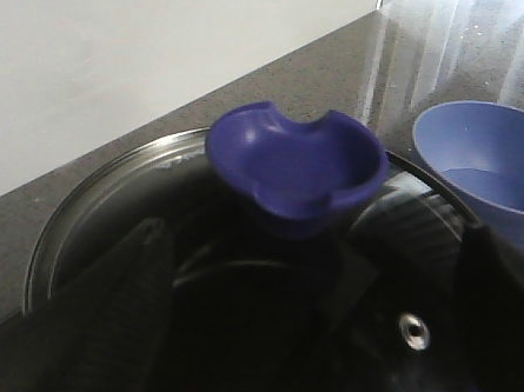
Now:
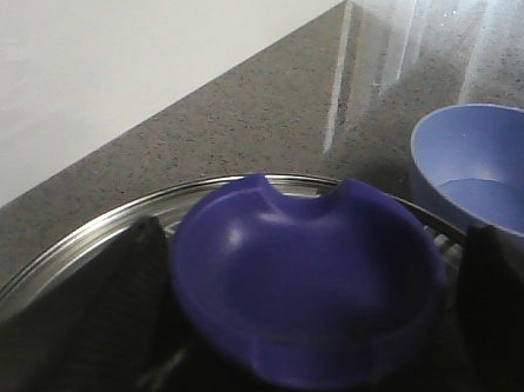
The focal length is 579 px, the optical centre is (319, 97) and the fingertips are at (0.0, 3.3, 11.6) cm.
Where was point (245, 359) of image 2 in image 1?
[249, 190]
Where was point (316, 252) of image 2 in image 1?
[304, 154]
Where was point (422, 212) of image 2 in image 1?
[405, 162]
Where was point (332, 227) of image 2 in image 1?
[317, 140]
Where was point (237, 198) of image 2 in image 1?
[252, 114]
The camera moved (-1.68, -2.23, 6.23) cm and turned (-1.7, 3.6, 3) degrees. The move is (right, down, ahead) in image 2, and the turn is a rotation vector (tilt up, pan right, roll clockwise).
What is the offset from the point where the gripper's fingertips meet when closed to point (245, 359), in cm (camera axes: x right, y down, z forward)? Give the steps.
Same point in image 1: (249, 190)
Lens distortion: small
With the camera's turn undone = (249, 190) rotated by (1.7, -3.6, -3) degrees = (217, 178)
Shift in y = 178 - 359 = -181 px
Pixels from centre = 178 - 97 = 81 px
Depth = (focal length * move down - pixels from centre * move ahead) / shift = (579 * (-2.23) - 81 * 6.23) / (-181) = (-1291.17 - 504.63) / (-181) = -1795.8 / (-181) = 9.9 cm
Right of the camera = (x - centre x) * depth / focal length = (245 - 319) * 9.9 / 579 = -1.3 cm
Down from the camera = (y - centre y) * depth / focal length = (359 - 97) * 9.9 / 579 = 4.5 cm
Offset = (right, down, depth) - fingertips = (-1.3, 4.5, 9.9) - (0.0, 3.3, 11.6) = (-1.3, 1.2, -1.7) cm
Is that point where the fingertips would close? yes
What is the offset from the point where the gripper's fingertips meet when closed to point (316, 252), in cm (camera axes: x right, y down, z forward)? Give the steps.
Same point in image 1: (304, 154)
Lens distortion: small
With the camera's turn undone = (304, 154) rotated by (1.7, -3.6, -3) degrees = (270, 139)
Shift in y = 139 - 252 = -113 px
Pixels from centre = 139 - 97 = 42 px
Depth = (focal length * move down - pixels from centre * move ahead) / shift = (579 * (-2.23) - 42 * 6.23) / (-113) = (-1291.17 - 261.66) / (-113) = -1552.83 / (-113) = 13.7 cm
Right of the camera = (x - centre x) * depth / focal length = (316 - 319) * 13.7 / 579 = -0.1 cm
Down from the camera = (y - centre y) * depth / focal length = (252 - 97) * 13.7 / 579 = 3.7 cm
Offset = (right, down, depth) - fingertips = (-0.1, 3.7, 13.7) - (0.0, 3.3, 11.6) = (-0.1, 0.4, 2.1) cm
Is that point where the fingertips would close? no
